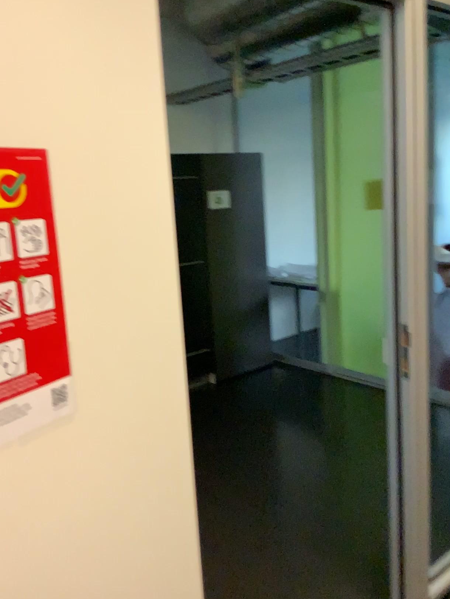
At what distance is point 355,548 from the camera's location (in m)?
2.63

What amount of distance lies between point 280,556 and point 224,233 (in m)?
2.68

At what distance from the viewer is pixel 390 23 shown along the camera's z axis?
5.58 feet

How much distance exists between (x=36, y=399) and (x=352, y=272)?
402 cm

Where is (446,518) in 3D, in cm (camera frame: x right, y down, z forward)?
(77, 77, 207)

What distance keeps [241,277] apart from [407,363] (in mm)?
3002

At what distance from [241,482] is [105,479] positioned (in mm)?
2365

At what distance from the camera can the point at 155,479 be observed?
1142 millimetres

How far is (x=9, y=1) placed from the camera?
81 centimetres

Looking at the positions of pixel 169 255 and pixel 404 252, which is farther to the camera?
pixel 404 252

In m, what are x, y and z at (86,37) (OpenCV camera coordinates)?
(-0.22, -0.42, 0.93)

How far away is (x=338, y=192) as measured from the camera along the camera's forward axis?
4.62 m

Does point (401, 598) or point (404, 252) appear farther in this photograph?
point (401, 598)

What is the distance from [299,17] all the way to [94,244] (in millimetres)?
2645

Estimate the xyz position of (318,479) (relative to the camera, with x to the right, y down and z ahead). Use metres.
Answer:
(0.52, 0.99, 3.26)

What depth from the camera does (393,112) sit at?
67.7 inches

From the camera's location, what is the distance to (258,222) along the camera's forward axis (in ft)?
16.1

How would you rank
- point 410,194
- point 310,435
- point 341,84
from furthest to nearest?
point 341,84, point 310,435, point 410,194

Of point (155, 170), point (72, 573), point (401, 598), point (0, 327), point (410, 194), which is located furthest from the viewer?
point (401, 598)

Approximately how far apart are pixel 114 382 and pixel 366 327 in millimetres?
3867

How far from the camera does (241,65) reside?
4086 mm

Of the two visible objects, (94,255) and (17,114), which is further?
(94,255)

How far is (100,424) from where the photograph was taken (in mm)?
1022
